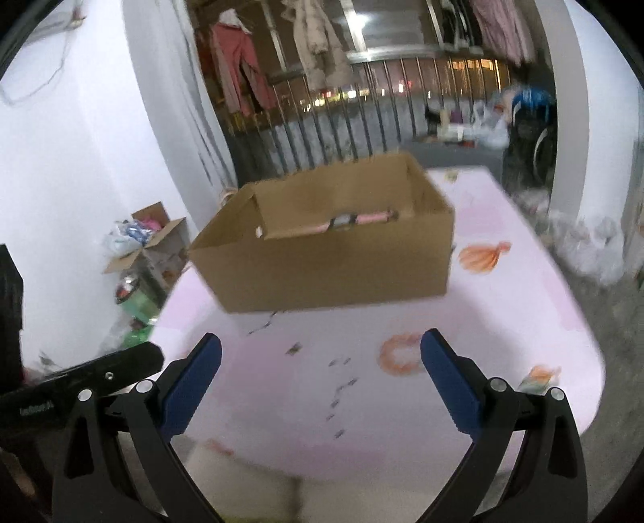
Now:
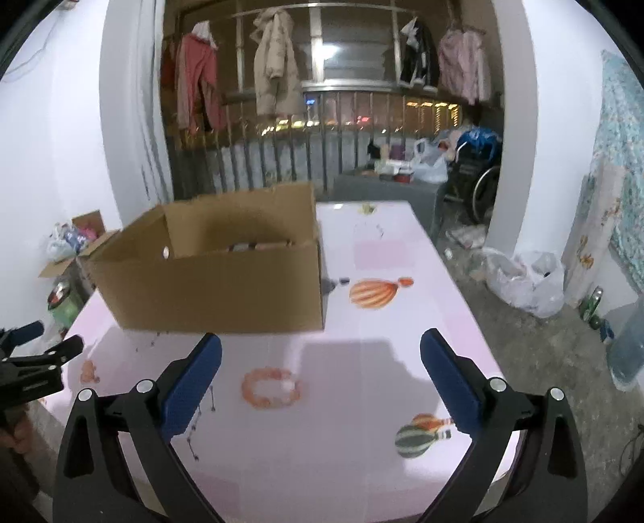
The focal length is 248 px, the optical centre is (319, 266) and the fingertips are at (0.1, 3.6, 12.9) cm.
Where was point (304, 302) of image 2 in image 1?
[429, 270]
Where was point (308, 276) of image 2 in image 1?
[438, 245]
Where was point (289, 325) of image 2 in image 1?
[411, 293]
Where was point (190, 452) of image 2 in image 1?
[336, 427]
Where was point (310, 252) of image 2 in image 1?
[445, 221]
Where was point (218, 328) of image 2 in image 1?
[335, 302]
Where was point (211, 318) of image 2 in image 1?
[328, 293]
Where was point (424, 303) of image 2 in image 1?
[526, 266]
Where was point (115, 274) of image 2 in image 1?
[216, 259]
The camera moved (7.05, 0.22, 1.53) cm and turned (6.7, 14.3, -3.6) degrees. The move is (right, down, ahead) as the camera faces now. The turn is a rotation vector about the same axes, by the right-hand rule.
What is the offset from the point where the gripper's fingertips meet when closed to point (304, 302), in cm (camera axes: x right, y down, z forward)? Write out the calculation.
In image 1: (429, 270)
Lens distortion: too large to triangulate
Depth by eye ≈ 23.6 cm
Right of the camera = (x − centre x) × depth ÷ focal length = (304 − 319) × 23.6 ÷ 248 = -1.4 cm
Down from the camera = (y − centre y) × depth ÷ focal length = (302 − 266) × 23.6 ÷ 248 = 3.4 cm
From the fingertips = (right, down, depth) − fingertips = (-1.4, 3.4, 23.6) − (0.1, 3.6, 12.9) = (-1.5, -0.2, 10.7) cm
Between the fingers? no
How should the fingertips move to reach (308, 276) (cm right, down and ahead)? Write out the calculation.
In image 1: (438, 245)
Lens distortion: too large to triangulate
Depth by eye ≈ 21.9 cm
Right of the camera = (x − centre x) × depth ÷ focal length = (308 − 319) × 21.9 ÷ 248 = -1.0 cm
Down from the camera = (y − centre y) × depth ÷ focal length = (276 − 266) × 21.9 ÷ 248 = 0.9 cm
From the fingertips = (right, down, depth) − fingertips = (-1.0, 0.9, 21.9) − (0.1, 3.6, 12.9) = (-1.1, -2.7, 9.0) cm
Between the fingers? no
